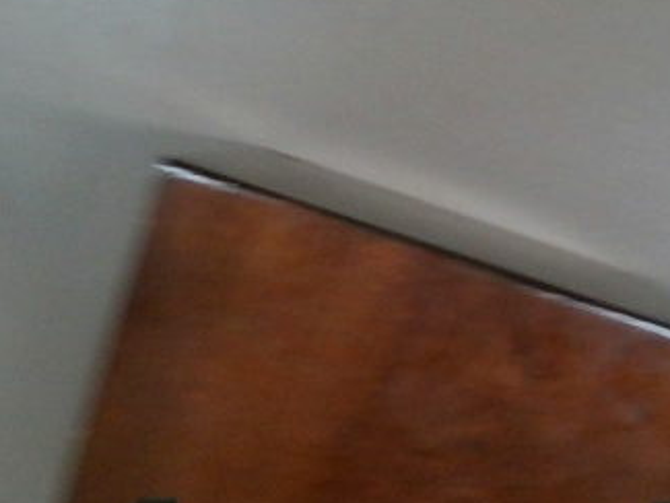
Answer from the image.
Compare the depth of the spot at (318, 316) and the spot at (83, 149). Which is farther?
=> The spot at (83, 149)
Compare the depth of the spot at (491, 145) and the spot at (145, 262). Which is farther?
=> The spot at (491, 145)
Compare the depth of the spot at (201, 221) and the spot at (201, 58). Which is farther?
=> The spot at (201, 58)
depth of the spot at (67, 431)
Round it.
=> 22 inches
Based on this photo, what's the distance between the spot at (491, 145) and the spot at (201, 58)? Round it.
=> 8 inches
